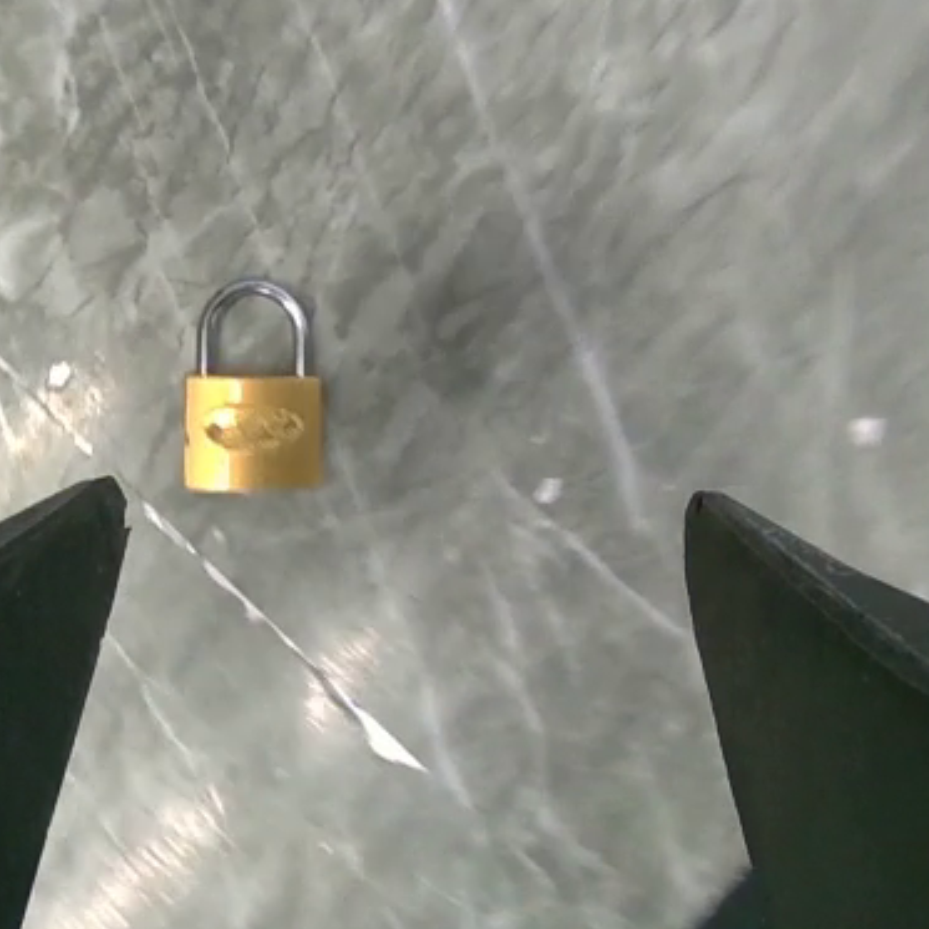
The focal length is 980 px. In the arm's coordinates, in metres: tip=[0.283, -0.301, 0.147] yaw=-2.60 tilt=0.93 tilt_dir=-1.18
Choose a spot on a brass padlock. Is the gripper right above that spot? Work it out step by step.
Brass padlock: pixel (252, 427)
Where the gripper would land: (330, 469)
Gap right in the picture: about -0.022 m
Gap up in the picture: about 0.011 m
Picture right, in the arm's axes = (cos(yaw), sin(yaw)) = (cos(-2.60), sin(-2.60)) = (-0.857, -0.516)
Picture up, in the arm's axes = (-sin(yaw), cos(yaw)) = (0.516, -0.857)
Move = gap right * picture right + gap up * picture up = -0.022 * (-0.857, -0.516) + 0.011 * (0.516, -0.857) = (0.025, 0.002) m
Target = tip + move = (0.283, -0.301) + (0.025, 0.002) = (0.308, -0.299) m
Distance to move = sqrt(0.025^2 + 0.002^2) = 0.025 m
Lined up (within 0.02 m)? 0.025 >= 0.02, so no
